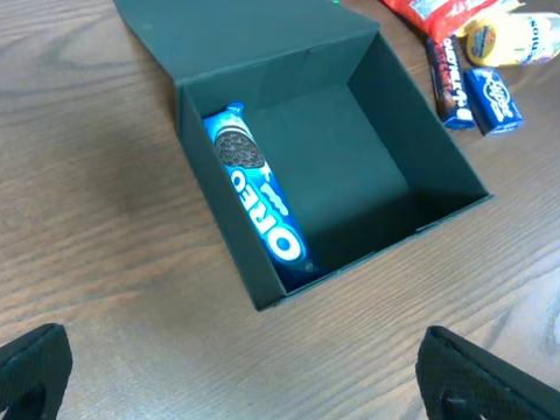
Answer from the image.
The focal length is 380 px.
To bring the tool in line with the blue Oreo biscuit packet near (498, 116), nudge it right.
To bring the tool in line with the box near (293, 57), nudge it right.
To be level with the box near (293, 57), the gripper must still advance 29.2 centimetres.
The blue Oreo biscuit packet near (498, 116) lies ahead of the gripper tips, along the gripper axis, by 34.0 centimetres.
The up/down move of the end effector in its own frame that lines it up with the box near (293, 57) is 4.7 centimetres up.
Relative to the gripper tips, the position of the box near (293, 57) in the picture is higher.
